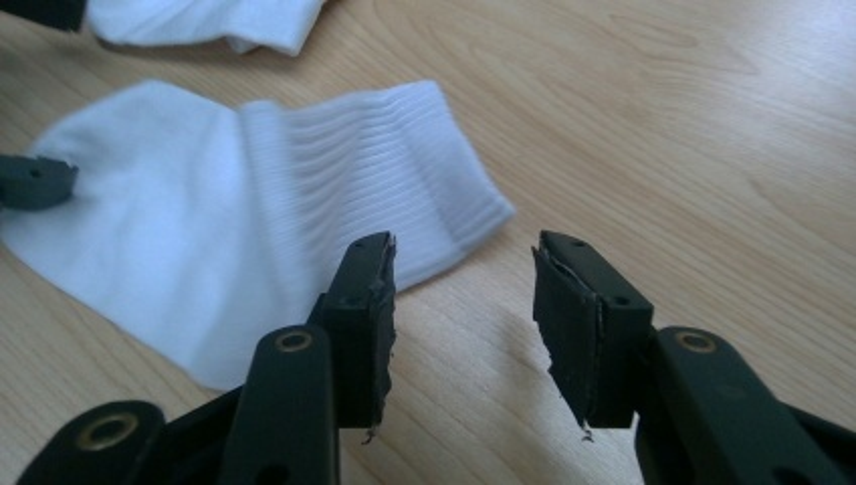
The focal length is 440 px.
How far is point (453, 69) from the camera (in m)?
0.18
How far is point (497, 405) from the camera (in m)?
0.13
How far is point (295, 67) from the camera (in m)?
0.19
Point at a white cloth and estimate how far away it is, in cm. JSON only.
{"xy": [225, 203], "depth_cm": 15.3}
